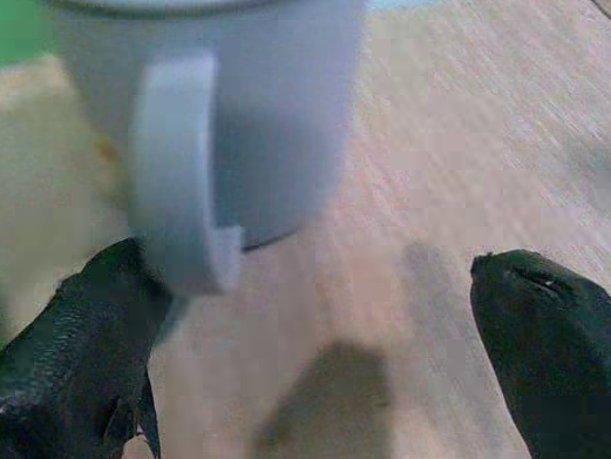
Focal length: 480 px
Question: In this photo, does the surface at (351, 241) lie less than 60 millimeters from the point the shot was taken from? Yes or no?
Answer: no

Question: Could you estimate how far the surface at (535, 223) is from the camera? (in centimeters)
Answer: 15.1 centimeters

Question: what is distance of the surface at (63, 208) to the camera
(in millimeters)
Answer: 153 millimeters

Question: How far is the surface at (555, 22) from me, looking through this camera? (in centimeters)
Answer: 22.2 centimeters

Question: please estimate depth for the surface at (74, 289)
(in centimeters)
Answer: 7.0 centimeters

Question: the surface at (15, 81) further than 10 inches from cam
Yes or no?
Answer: no

